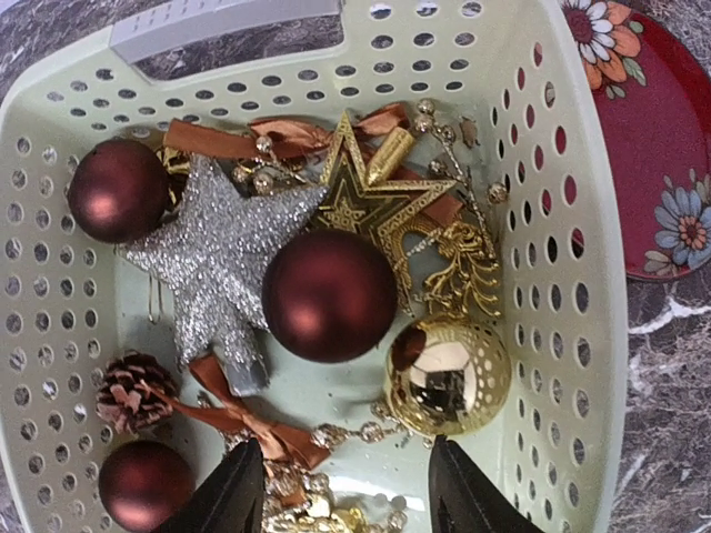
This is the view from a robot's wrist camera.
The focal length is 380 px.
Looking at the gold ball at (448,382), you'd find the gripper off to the left in this shot.
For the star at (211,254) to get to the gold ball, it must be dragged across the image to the right.
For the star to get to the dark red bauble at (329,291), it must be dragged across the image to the right.
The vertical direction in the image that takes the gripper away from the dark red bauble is down.
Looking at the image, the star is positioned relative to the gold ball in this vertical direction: up.
